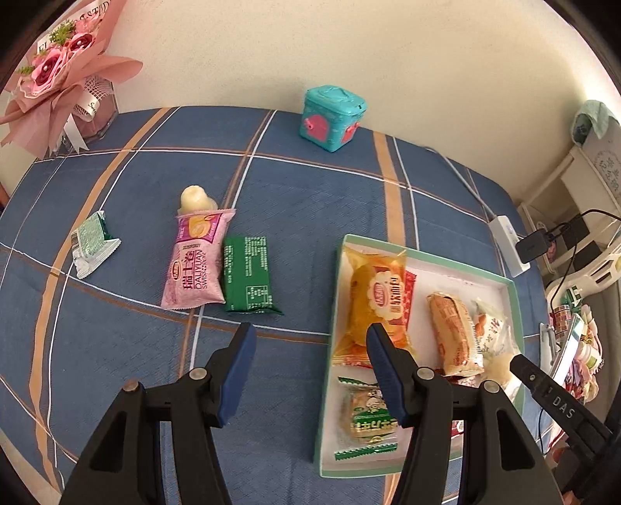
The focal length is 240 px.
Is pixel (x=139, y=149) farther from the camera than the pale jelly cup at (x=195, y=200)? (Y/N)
Y
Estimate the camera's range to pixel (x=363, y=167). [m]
0.333 meters
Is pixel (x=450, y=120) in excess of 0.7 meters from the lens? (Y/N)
N
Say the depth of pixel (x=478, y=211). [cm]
36.6 centimeters
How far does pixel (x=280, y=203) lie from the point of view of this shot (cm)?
27.4 centimeters
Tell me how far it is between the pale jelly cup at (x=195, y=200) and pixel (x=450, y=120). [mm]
477 millimeters
